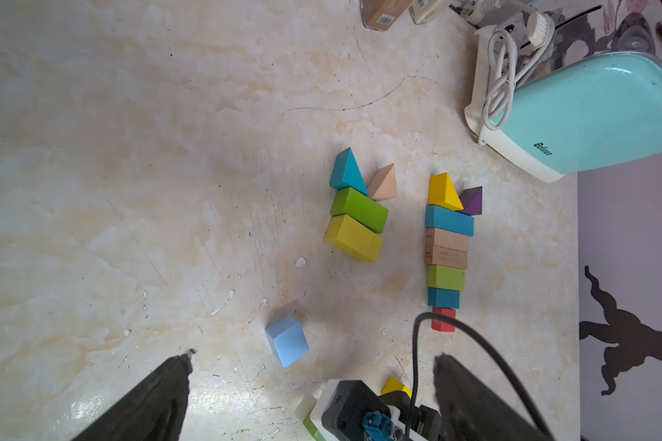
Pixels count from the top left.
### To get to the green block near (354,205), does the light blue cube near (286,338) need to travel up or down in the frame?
up

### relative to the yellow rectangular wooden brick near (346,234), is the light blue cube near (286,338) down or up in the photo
down

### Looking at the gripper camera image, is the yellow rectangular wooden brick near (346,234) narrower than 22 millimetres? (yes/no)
no

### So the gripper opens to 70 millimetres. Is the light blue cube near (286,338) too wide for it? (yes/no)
no

